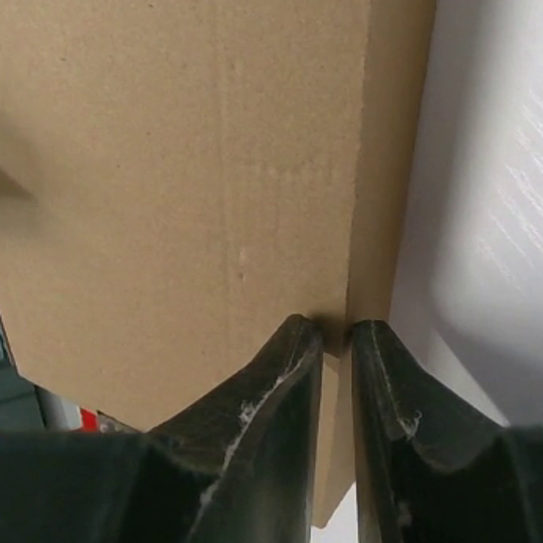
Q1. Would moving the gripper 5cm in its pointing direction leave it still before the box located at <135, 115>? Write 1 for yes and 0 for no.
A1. 0

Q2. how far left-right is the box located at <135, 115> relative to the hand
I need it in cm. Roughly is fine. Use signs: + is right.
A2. -5

